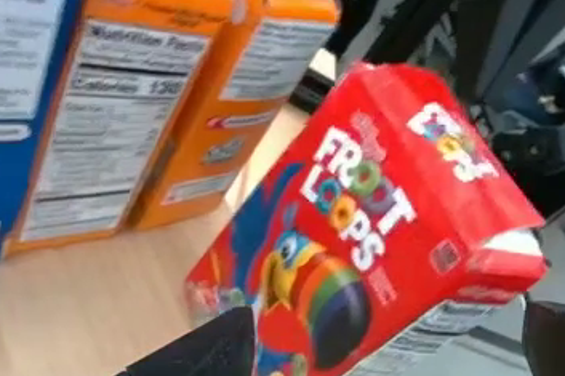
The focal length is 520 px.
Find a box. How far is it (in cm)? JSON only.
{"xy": [375, 250], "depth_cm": 14.8}
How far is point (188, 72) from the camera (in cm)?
15.8
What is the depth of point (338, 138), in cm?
16.0
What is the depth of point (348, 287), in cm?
15.4
